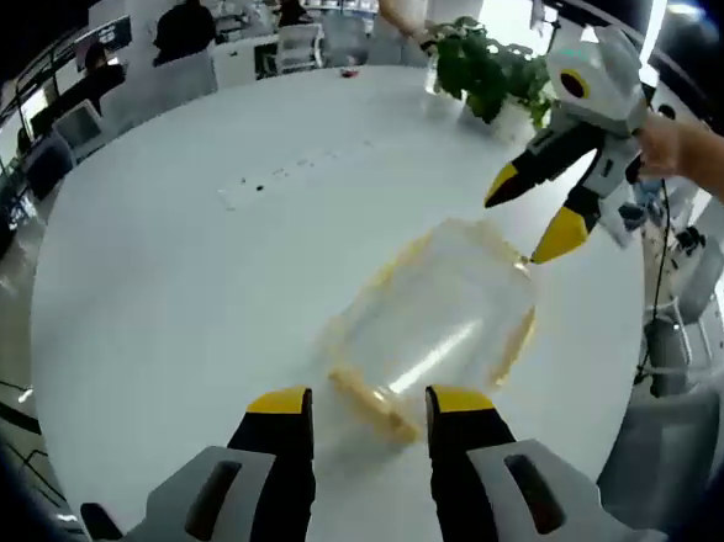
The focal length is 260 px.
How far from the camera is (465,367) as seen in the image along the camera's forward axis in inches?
8.69

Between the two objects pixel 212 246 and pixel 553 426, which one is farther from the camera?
pixel 212 246

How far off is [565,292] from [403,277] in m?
0.241

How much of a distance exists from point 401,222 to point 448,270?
84mm

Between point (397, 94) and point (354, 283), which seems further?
point (397, 94)

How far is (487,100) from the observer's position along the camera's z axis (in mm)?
459

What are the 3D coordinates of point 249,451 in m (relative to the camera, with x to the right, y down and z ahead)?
(-0.035, 0.055, 0.060)

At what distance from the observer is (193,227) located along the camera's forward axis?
28.1 centimetres

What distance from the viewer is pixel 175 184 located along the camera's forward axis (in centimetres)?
32.7

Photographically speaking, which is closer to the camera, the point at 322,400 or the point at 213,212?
the point at 322,400

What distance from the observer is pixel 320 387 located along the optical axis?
7.90 inches

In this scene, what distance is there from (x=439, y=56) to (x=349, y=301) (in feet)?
1.895

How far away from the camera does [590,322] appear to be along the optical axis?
0.260m

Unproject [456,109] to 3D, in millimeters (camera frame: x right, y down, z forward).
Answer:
(276, -478, 628)

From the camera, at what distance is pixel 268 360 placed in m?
0.208

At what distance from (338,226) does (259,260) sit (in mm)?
99

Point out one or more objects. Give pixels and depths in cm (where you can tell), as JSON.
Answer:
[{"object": "clear container", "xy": [432, 328]}, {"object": "white table", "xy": [179, 279], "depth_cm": 23.9}, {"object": "potted plant", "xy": [493, 69], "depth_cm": 37.8}]

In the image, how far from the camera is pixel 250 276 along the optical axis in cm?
25.2
